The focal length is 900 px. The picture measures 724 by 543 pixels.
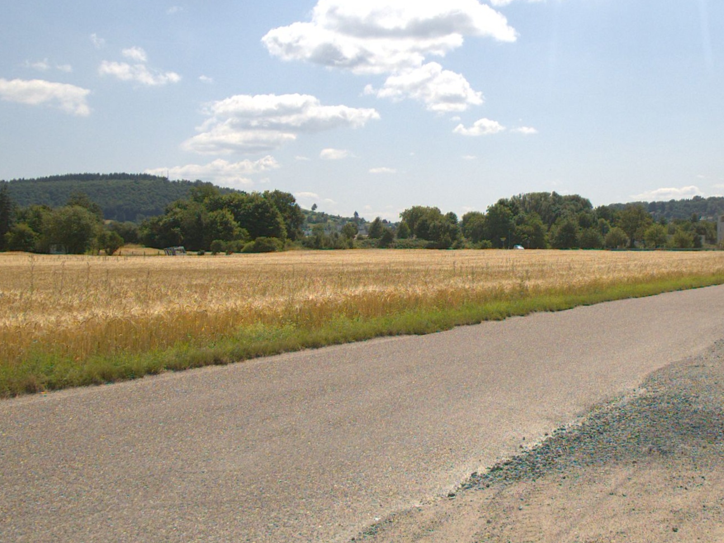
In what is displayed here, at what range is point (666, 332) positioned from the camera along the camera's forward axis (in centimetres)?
1456

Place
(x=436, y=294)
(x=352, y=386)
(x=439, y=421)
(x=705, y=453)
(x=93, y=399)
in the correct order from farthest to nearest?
(x=436, y=294)
(x=352, y=386)
(x=93, y=399)
(x=439, y=421)
(x=705, y=453)

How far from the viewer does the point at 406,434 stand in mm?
7119

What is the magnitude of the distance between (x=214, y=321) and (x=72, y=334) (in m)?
2.51

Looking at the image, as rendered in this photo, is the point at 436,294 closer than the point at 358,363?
No

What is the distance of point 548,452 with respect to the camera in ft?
21.7

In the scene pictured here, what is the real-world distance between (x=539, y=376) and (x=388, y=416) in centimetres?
290

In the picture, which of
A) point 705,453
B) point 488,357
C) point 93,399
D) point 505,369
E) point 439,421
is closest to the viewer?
point 705,453

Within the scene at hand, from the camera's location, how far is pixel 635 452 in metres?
6.45

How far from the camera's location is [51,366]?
9.22 metres

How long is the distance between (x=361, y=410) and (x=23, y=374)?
10.9ft

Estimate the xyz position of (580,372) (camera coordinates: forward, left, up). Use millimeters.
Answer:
(10275, -2509, -1105)

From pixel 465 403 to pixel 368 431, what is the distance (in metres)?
1.46

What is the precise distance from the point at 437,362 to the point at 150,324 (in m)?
3.83

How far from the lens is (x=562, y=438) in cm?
698

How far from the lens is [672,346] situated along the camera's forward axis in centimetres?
1281

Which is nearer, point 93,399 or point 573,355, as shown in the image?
point 93,399

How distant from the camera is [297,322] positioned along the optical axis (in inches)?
573

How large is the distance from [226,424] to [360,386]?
2.25m

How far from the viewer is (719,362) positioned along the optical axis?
430 inches

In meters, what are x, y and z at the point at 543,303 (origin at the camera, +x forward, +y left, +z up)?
(19.77, -4.00, -0.68)

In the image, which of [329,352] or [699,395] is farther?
[329,352]

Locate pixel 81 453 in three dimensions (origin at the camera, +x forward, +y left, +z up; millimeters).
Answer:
(6390, 1927, -1193)
